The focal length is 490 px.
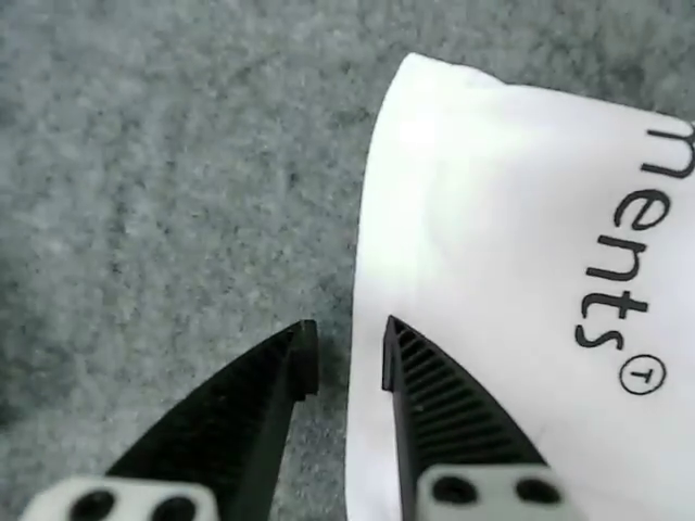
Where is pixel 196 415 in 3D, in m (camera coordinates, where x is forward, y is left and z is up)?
(0.093, 0.026, -0.030)

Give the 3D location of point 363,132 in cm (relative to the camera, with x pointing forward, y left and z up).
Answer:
(13.0, -0.8, 3.2)

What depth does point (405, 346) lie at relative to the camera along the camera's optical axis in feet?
0.38

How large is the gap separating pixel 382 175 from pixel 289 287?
0.04 metres

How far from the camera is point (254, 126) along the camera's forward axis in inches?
5.10

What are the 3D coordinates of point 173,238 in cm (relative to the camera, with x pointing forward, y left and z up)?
(13.2, 4.3, 0.4)

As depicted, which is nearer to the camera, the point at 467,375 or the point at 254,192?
the point at 467,375

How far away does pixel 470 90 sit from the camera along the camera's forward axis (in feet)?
0.41

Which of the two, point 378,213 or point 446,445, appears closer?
point 446,445

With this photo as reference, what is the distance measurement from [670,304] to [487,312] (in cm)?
4.6

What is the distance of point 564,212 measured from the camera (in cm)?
12.5

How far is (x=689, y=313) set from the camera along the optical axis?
12.6 cm

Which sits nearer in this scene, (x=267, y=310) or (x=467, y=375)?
(x=467, y=375)

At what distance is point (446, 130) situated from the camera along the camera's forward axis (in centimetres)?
12.5

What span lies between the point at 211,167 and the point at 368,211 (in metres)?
0.04

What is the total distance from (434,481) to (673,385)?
89 millimetres

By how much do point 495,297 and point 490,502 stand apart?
0.06m

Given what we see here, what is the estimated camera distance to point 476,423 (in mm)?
91

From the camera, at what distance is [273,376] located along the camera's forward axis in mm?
107

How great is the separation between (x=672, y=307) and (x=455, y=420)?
7.4cm

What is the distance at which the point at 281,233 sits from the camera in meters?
0.13
